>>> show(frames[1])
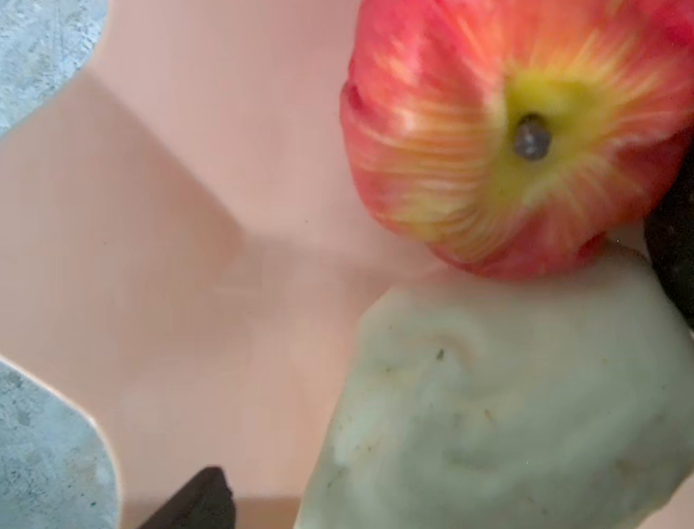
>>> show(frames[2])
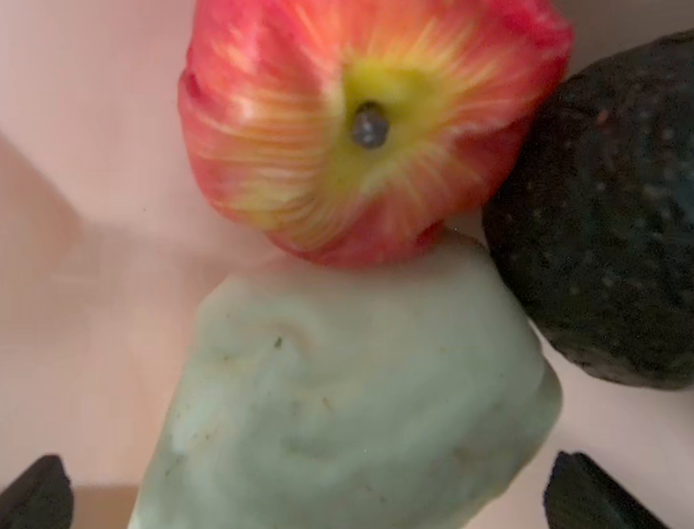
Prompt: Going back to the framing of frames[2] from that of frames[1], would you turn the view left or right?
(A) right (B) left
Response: (A) right

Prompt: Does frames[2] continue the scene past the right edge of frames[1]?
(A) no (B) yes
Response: (B) yes

